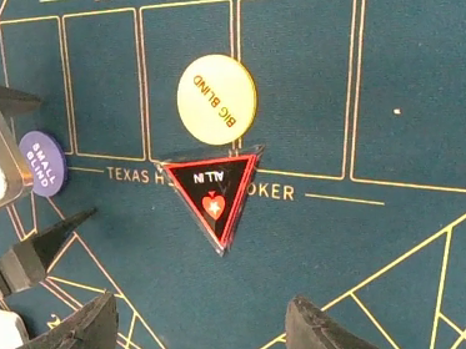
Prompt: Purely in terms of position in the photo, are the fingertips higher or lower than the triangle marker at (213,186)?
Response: Lower

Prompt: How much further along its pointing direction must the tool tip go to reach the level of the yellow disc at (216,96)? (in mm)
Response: 153 mm

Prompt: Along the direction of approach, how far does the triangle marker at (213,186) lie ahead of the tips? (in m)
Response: 0.126 m

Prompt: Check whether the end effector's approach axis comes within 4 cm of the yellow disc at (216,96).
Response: Yes

